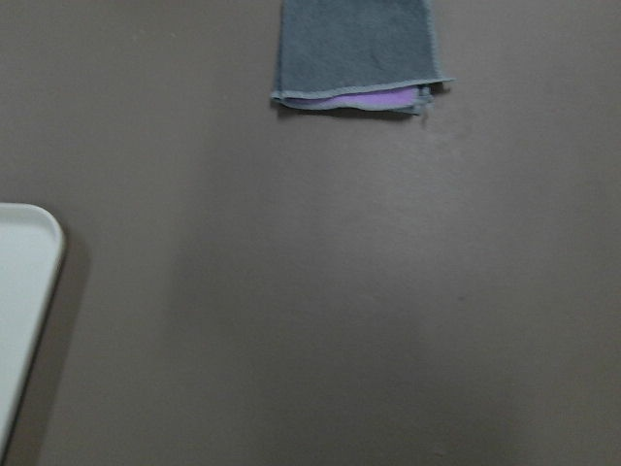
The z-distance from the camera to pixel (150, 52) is 0.346 meters.
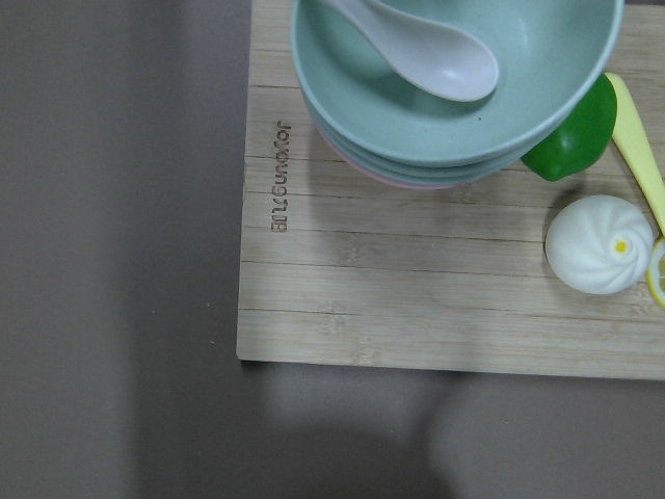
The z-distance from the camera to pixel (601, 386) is 0.321 meters.
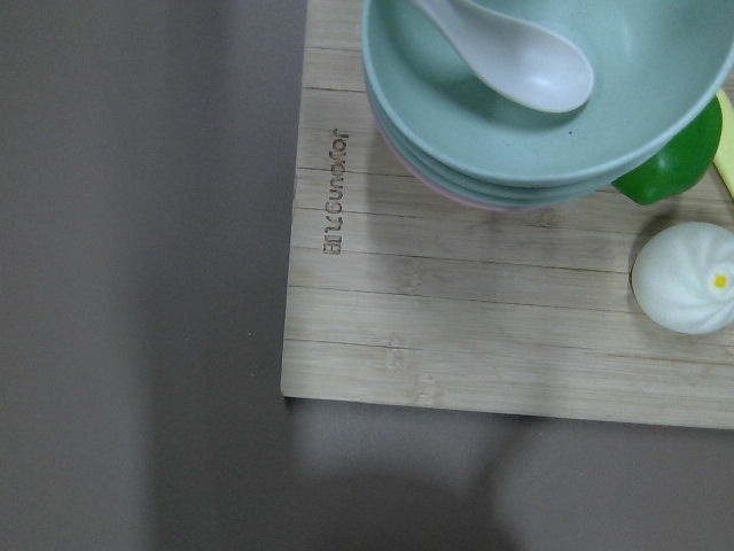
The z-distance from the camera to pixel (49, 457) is 0.321 meters.
